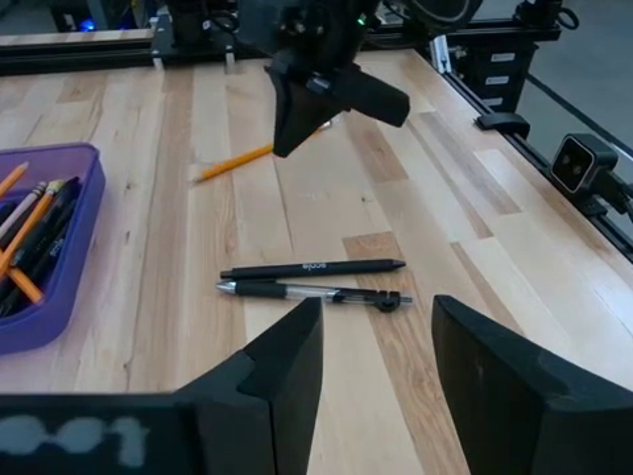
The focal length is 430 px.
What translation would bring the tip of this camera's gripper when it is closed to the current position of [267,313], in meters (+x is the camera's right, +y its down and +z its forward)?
(-0.053, 0.035, 0.206)

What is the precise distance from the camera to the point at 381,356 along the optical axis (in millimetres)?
286

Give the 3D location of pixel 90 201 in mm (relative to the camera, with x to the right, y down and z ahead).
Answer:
(-191, -31, 374)

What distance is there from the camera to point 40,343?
0.291m

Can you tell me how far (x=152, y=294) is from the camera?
1.083ft

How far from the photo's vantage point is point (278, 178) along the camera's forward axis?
44.2 centimetres

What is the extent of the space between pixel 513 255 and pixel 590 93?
2.702 meters

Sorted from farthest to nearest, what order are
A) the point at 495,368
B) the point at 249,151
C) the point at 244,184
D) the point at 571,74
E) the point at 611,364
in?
the point at 571,74, the point at 249,151, the point at 244,184, the point at 611,364, the point at 495,368

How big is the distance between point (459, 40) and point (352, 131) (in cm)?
36.3

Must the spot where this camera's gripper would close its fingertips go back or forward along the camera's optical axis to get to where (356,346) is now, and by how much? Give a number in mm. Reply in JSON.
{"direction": "forward", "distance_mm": 184}

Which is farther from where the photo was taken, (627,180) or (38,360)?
(627,180)

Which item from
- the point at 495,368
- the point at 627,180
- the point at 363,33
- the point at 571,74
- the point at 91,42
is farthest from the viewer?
the point at 571,74

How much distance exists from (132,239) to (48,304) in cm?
10.5

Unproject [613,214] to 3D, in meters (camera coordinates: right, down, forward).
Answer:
(0.291, -0.023, 0.397)

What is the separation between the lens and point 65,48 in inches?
26.58

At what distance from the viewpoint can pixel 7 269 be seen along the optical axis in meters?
0.322

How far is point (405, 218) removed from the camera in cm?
39.3

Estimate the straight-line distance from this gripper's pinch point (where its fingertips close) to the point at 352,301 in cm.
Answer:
21.3

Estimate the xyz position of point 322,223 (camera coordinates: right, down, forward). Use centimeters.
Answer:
(0.6, -1.2, 38.9)

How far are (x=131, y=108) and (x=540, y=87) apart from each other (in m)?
2.571

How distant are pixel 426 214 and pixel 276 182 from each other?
0.153m

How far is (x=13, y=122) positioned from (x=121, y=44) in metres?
0.226

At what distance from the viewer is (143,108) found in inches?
22.10

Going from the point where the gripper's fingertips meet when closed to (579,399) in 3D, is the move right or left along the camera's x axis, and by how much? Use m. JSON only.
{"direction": "right", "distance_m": 0.019}

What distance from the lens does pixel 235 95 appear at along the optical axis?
23.12 inches

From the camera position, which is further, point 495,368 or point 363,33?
point 363,33

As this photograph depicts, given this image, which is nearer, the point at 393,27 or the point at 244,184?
the point at 244,184
